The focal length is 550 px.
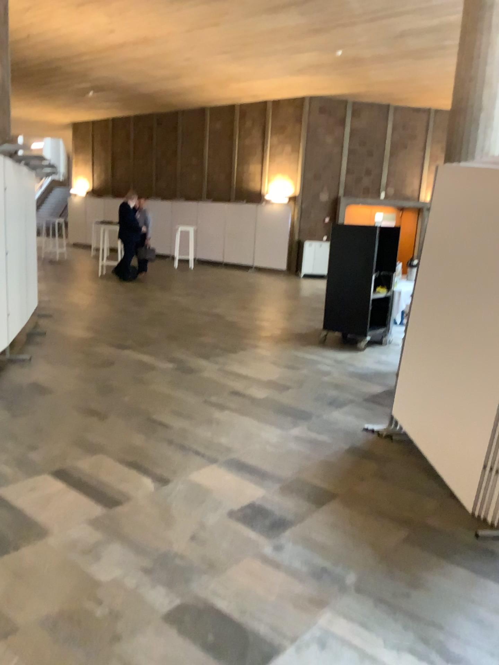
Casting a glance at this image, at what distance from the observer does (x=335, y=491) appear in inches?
125

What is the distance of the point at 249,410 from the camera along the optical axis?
4391 millimetres

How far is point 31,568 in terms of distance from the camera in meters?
2.32

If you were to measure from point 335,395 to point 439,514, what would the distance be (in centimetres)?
199

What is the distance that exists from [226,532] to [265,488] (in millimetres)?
516

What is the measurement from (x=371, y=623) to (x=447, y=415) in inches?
57.8

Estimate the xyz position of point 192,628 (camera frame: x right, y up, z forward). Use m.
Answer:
(-0.22, -1.10, 2.04)

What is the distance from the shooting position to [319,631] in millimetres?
2068

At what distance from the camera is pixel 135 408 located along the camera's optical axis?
14.1 feet

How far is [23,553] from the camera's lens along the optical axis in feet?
7.93

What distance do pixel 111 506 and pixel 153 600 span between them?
769 mm

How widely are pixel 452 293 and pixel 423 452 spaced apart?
3.46ft

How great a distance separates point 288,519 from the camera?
2.84 meters

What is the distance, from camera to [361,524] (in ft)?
9.28

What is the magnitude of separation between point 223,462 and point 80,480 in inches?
34.1

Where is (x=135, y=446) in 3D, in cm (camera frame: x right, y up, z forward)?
(-76, -76, 361)

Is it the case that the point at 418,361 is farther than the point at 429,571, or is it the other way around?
the point at 418,361

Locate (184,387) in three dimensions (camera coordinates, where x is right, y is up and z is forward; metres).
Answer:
(-0.58, -0.50, 4.83)

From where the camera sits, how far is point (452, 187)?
10.9 ft
